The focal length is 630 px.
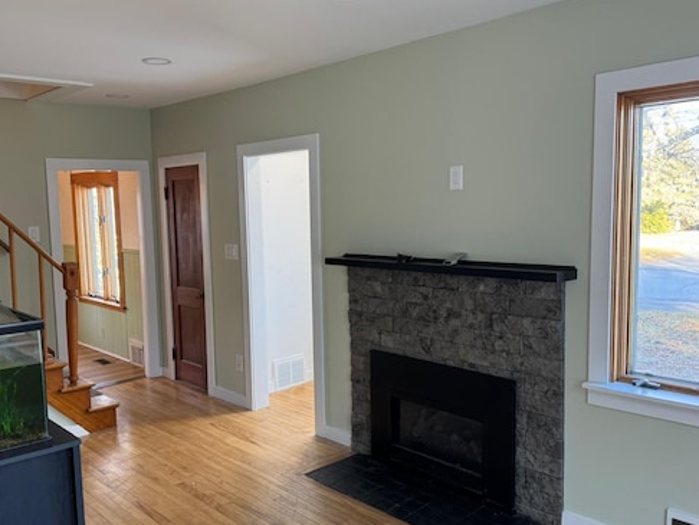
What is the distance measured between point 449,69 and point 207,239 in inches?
103

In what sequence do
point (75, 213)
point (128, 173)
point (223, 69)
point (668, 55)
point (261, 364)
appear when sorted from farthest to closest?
point (75, 213) → point (128, 173) → point (261, 364) → point (223, 69) → point (668, 55)

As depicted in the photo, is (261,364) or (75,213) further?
(75,213)

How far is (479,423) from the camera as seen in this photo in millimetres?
3388

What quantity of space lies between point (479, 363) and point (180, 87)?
2.93m

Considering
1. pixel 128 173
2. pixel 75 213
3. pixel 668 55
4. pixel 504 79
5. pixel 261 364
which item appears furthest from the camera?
pixel 75 213

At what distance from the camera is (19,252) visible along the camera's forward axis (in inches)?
194

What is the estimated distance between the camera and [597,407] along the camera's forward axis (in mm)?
2931

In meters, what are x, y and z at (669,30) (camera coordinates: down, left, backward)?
(-0.93, -1.28, -2.61)

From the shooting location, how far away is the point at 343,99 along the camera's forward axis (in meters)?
3.96

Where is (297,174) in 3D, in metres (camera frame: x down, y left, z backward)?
(-0.74, 0.44, -5.31)

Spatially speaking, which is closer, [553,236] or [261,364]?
[553,236]

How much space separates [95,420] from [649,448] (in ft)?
11.8

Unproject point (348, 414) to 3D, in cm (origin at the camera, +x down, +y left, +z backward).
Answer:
(100, 1, -415)

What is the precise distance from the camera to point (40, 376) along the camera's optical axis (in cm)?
220

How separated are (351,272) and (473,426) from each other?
1.19 m

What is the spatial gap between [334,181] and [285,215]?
128 cm

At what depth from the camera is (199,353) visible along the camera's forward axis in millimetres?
5505

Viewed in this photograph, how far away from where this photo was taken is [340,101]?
3.98 m

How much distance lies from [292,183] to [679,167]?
318cm

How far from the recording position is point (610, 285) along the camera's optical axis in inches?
112

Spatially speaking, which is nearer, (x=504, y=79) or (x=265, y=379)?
(x=504, y=79)

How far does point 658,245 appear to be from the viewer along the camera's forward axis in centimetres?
282
